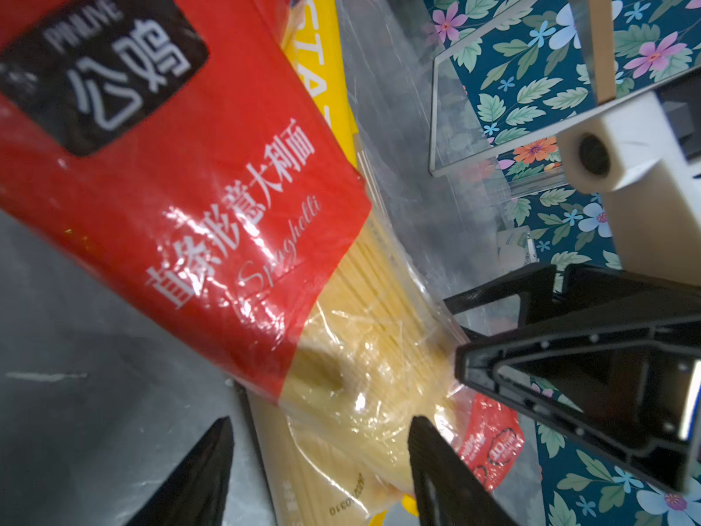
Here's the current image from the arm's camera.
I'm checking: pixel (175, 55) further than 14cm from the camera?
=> no
